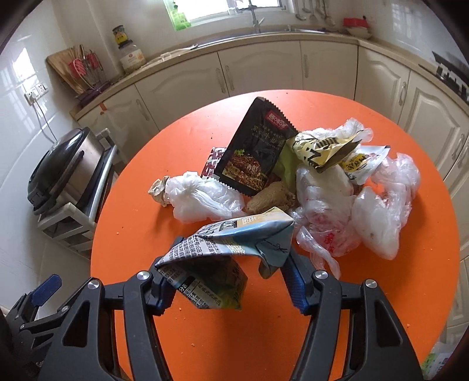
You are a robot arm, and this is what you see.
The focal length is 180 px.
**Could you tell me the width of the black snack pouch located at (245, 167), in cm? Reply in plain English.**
The physical width of the black snack pouch located at (245, 167) comes out to 4 cm.

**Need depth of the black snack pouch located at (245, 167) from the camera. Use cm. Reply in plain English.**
The black snack pouch located at (245, 167) appears at a camera distance of 16 cm.

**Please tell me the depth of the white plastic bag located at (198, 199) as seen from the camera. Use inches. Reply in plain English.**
The camera sees the white plastic bag located at (198, 199) at a depth of 6 in.

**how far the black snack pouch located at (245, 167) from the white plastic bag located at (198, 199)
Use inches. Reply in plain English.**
Taking depth into account, the black snack pouch located at (245, 167) and the white plastic bag located at (198, 199) are 2 in apart.

